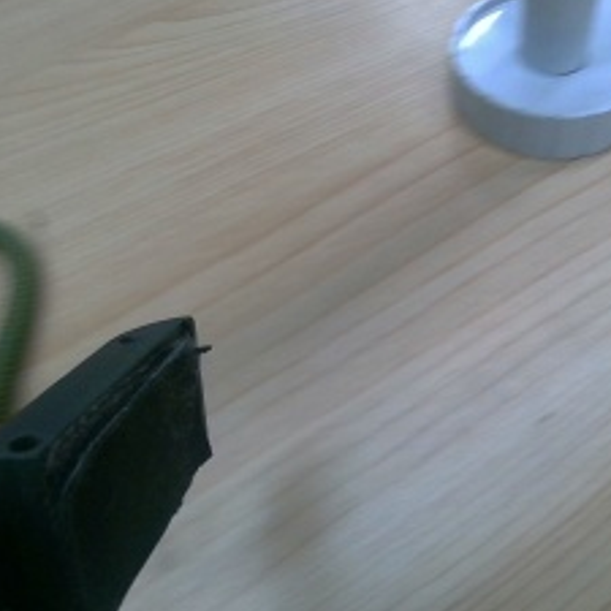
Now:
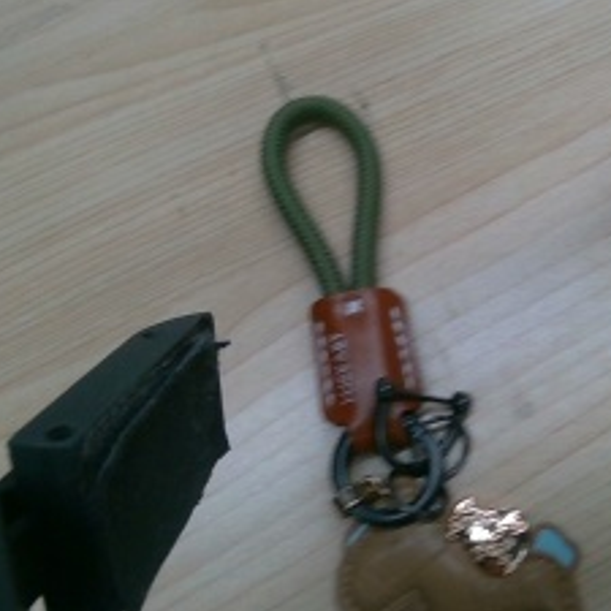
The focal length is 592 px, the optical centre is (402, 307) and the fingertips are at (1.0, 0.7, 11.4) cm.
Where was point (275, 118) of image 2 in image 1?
out of view
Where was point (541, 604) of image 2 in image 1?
out of view
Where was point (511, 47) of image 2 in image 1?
[204, 155]
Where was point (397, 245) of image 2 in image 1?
[45, 373]
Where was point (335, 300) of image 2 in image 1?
out of view
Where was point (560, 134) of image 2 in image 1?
[243, 237]
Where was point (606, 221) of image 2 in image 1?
[283, 325]
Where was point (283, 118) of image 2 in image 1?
out of view
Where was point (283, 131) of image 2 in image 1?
out of view
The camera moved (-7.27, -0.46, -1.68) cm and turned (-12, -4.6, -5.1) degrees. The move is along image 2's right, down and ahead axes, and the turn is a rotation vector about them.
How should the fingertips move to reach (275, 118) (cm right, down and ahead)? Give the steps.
Same point in image 1: out of view, so can't triangulate
Depth ≈ 17.2 cm
Right of the camera = (x − centre x) × depth ÷ focal length = (275 − 402) × 17.2 ÷ 592 = -3.7 cm
Down from the camera = (y − centre y) × depth ÷ focal length = (118 − 307) × 17.2 ÷ 592 = -5.5 cm
Offset = (right, down, depth) − fingertips = (-3.7, -5.5, 17.2) − (1.0, 0.7, 11.4) = (-4.7, -6.2, 5.8) cm
Would closing now pinch that exact spot? no
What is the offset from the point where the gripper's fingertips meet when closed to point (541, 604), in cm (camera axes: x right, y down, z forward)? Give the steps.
Same point in image 1: out of view, so can't triangulate
Depth ≈ 13.0 cm
Right of the camera = (x − centre x) × depth ÷ focal length = (541 − 402) × 13.0 ÷ 592 = 3.1 cm
Down from the camera = (y − centre y) × depth ÷ focal length = (604 − 307) × 13.0 ÷ 592 = 6.5 cm
Offset = (right, down, depth) − fingertips = (3.1, 6.5, 13.0) − (1.0, 0.7, 11.4) = (2.1, 5.8, 1.6) cm
Would closing now pinch that exact spot? no
